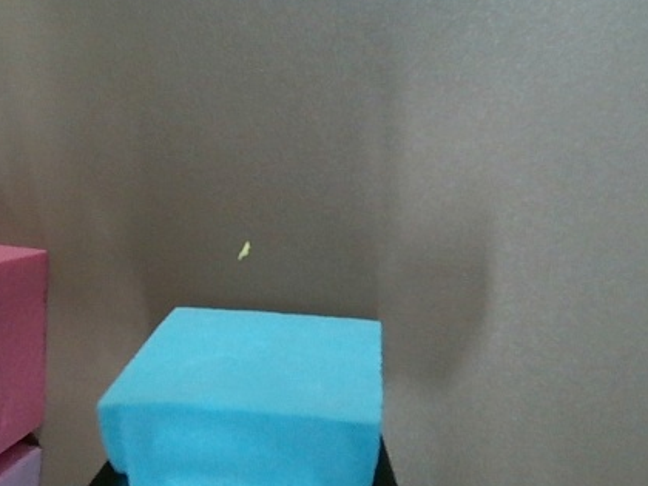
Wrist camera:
> The surface at (226, 397) is how far from the surface at (307, 172) (cm)? Leave out the unit.
7.4
> The surface at (334, 300) is how far from the surface at (116, 295) (cm)? Leave out the unit.
6.9
> The surface at (357, 313) is how far from the surface at (340, 165) (cm)? Leave out the unit.
4.4
